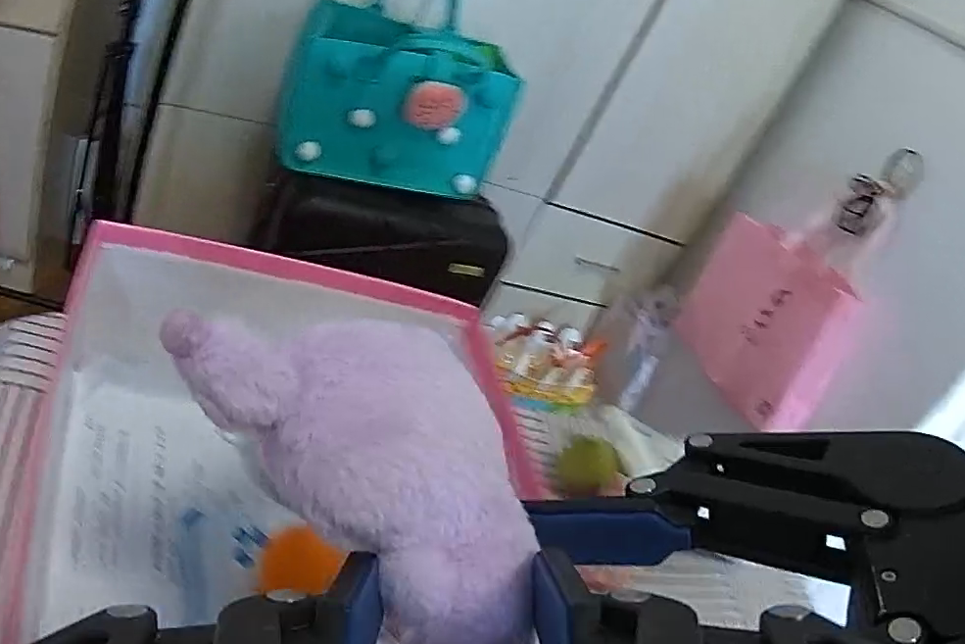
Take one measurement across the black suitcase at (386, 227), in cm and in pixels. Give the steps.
Real size: about 35.1 cm
Opposite edges: (266, 196), (506, 258)
Size in the image = sqrt((506 - 266)^2 + (258 - 196)^2) = 248 px
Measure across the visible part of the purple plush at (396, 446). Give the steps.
Real size: about 4.9 cm
Opposite edges: (307, 520), (474, 382)
Size in the image = sqrt((474 - 307)^2 + (520 - 382)^2) = 217 px
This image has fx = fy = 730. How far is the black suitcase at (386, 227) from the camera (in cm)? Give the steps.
Distance from the camera = focal length * real size / size in the image = 730 * 35.1 / 248 = 103.3 cm
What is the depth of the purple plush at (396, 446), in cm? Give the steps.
Distance from the camera = focal length * real size / size in the image = 730 * 4.9 / 217 = 16.5 cm
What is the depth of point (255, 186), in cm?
109.6
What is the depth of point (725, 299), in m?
1.178
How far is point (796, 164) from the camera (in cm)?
117.4
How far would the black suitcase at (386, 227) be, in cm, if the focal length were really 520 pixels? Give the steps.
Distance from the camera = focal length * real size / size in the image = 520 * 35.1 / 248 = 73.6 cm
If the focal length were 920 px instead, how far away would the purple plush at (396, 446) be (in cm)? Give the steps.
Distance from the camera = focal length * real size / size in the image = 920 * 4.9 / 217 = 20.8 cm
